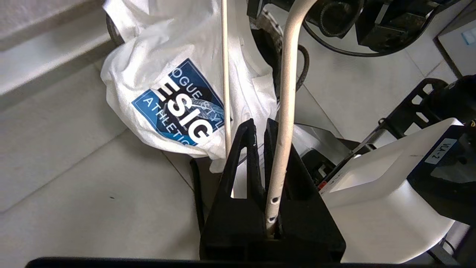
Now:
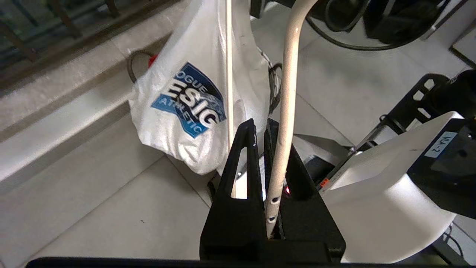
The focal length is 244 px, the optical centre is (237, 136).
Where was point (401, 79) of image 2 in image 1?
[388, 64]
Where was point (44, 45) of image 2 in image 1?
out of view
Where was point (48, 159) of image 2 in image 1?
out of view
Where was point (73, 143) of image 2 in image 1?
[13, 98]
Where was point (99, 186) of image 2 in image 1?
[54, 155]
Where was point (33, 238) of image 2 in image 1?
out of view
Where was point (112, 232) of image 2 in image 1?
[74, 209]
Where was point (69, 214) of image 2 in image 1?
[15, 188]
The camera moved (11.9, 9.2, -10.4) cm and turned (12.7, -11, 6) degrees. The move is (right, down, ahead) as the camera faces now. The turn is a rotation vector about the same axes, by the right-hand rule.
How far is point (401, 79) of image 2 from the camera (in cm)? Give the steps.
In image 1: (388, 64)
Lens distortion: small
Without the rotation = (388, 64) rotated by (-12.7, 11, -6) degrees = (445, 95)
Shift in x = 445 - 401 = 44 px
Pixels from centre = 445 - 237 = 208 px
Depth = (focal length × move right - pixels from centre × move ahead) / shift = (244 × 11.9 - 208 × (-10.4)) / 44 = (2903.6 - (-2163.2)) / 44 = 5066.8 / 44 = 115.2 cm
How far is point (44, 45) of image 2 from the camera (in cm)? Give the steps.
In image 1: out of view, so can't triangulate
Depth by eye ≈ 69.3 cm
